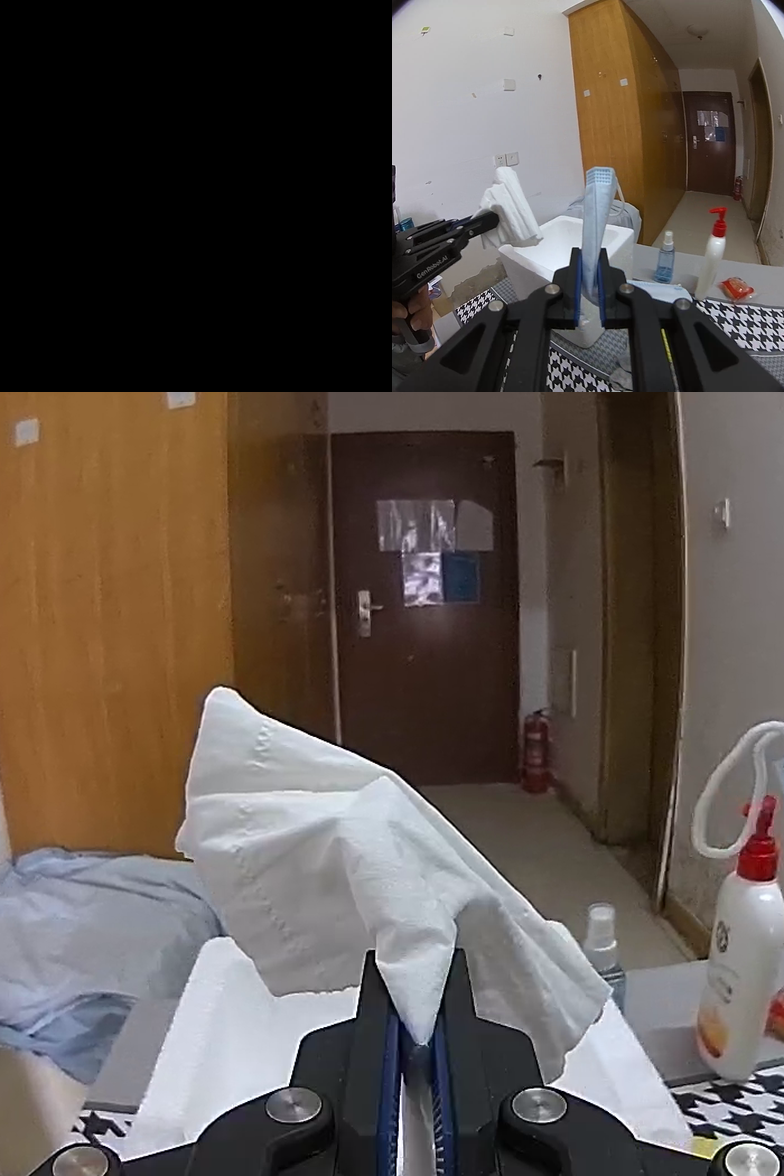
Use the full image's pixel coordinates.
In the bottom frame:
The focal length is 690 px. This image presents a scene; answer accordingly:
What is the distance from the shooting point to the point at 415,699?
3920mm

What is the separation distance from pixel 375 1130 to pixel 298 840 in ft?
0.193

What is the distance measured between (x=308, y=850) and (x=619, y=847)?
9.822 ft

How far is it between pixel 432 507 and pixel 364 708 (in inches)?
47.77

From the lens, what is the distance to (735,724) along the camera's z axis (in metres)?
1.740

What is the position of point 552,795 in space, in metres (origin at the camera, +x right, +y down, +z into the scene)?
(0.880, 0.065, 3.714)

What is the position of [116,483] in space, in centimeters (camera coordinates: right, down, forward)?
(-56.8, -61.7, 124.3)

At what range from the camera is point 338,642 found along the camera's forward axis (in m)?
3.836

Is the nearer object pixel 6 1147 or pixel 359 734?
pixel 6 1147

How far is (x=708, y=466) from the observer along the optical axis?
5.655ft

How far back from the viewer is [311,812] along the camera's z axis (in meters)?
0.127

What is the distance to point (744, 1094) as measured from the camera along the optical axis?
0.395 m

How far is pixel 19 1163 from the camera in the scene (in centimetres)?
106.6

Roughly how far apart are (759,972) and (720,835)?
1.642 metres

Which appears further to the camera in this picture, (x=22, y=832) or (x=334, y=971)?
(x=22, y=832)

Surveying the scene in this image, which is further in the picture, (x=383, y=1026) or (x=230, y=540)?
(x=230, y=540)

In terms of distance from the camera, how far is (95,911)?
1.243 metres
